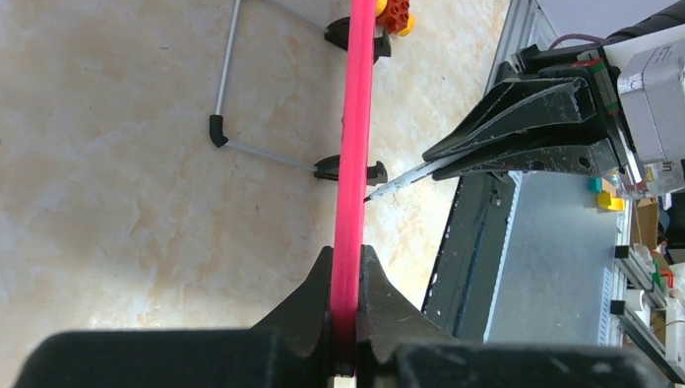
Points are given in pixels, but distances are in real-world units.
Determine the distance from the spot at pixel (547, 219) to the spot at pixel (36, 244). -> 69 cm
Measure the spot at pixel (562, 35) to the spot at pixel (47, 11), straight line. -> 85 cm
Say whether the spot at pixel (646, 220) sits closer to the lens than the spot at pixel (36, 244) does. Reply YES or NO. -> NO
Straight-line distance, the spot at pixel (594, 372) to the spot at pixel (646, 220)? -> 126 cm
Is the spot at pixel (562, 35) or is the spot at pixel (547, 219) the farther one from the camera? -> the spot at pixel (562, 35)
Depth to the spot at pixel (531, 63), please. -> 29 cm
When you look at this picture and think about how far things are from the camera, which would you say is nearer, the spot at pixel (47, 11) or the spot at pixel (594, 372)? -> the spot at pixel (594, 372)
